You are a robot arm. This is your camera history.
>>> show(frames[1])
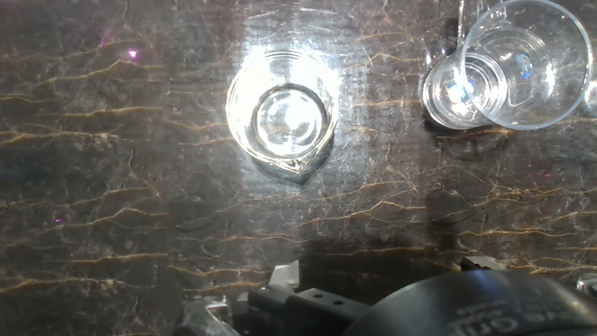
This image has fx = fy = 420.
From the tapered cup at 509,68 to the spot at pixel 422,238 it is 17.7 cm.
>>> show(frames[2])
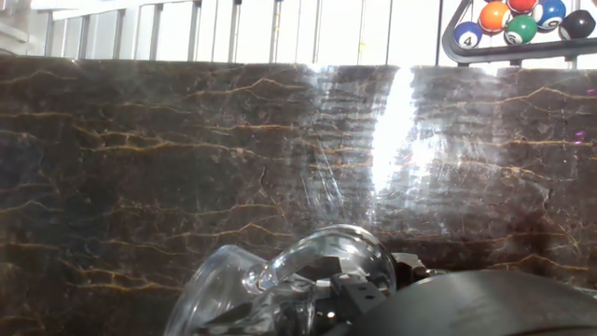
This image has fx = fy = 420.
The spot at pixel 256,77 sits 43.0 cm from the camera.
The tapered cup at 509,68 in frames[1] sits 35.8 cm from the camera.
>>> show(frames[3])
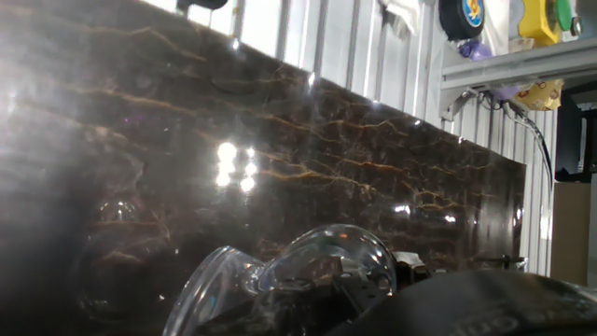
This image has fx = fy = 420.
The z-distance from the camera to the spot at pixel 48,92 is 23.9 cm.
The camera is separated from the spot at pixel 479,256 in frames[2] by 37.5 cm.
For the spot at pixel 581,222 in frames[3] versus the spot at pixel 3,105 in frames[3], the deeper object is the spot at pixel 581,222 in frames[3].
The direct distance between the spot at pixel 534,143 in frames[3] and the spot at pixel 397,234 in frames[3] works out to 43.3 cm.
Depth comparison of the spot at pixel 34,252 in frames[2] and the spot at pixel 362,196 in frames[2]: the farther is the spot at pixel 34,252 in frames[2].
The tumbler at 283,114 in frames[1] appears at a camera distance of 42.2 cm.
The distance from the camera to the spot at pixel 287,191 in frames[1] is 42.4 cm.
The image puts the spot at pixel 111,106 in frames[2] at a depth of 46.2 cm.
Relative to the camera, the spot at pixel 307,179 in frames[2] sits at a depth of 41.1 cm.
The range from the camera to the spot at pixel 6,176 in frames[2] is 48.5 cm.
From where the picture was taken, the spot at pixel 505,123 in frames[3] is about 66.2 cm away.
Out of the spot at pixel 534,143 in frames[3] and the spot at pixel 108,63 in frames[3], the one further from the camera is the spot at pixel 534,143 in frames[3].
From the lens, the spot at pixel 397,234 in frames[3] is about 46.2 cm away.
